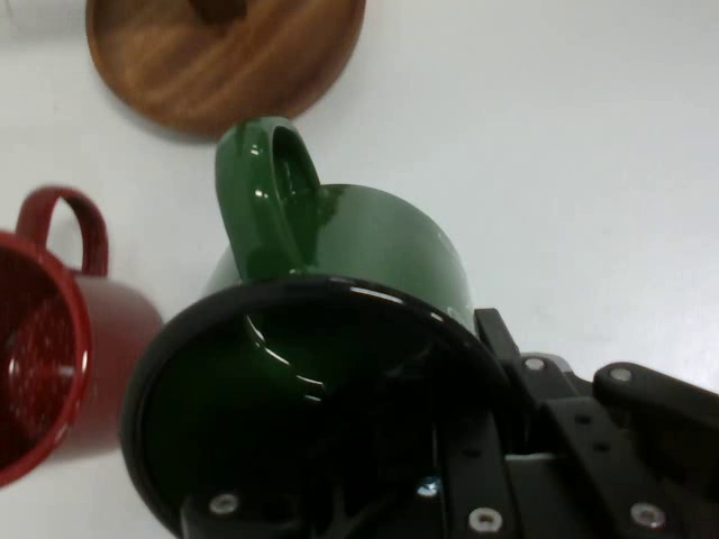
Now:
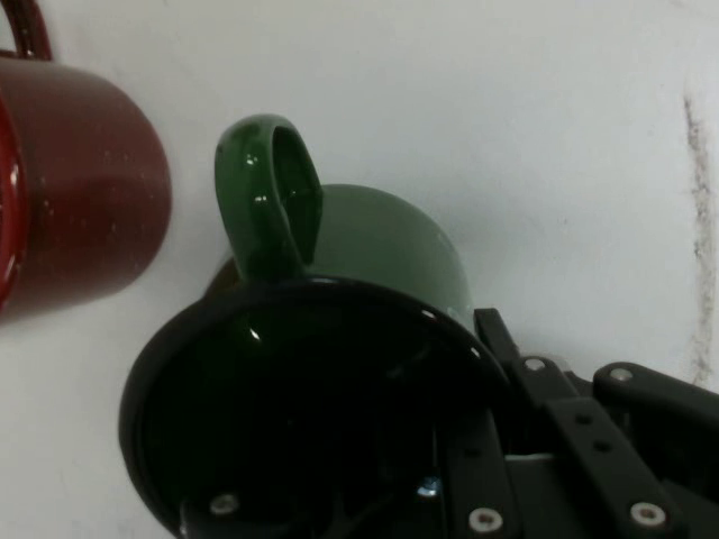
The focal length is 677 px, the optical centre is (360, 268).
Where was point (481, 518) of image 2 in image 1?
on the gripper
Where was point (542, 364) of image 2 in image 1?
on the gripper
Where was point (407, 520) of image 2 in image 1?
on the gripper
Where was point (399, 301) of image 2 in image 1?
moved
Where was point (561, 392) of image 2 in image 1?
on the gripper
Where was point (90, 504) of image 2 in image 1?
out of view
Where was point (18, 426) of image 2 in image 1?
out of view
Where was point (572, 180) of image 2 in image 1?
hidden
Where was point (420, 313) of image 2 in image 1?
moved
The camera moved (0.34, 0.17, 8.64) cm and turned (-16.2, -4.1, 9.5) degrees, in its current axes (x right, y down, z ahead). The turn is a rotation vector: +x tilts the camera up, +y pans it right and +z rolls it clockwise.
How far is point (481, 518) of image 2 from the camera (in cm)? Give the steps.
Match in image 1: it moves with the camera, so can't triangulate
Depth by eye ≈ 9.6 cm
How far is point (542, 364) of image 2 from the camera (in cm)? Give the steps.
Match in image 1: it moves with the camera, so can't triangulate
Depth by eye ≈ 15.2 cm
